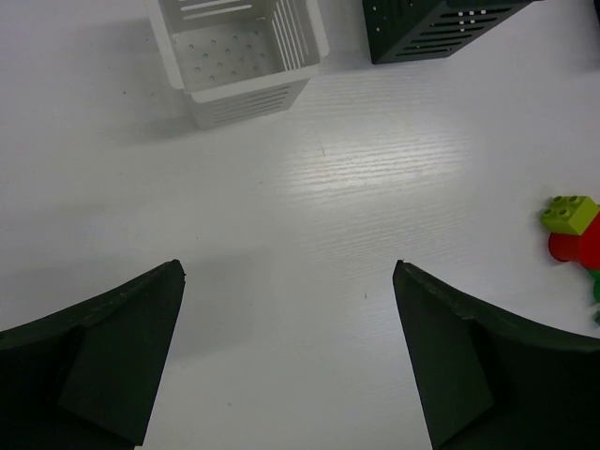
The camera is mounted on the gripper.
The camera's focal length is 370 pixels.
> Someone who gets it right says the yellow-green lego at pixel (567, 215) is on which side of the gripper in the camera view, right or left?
right
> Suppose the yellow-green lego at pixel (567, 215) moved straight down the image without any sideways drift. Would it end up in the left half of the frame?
no
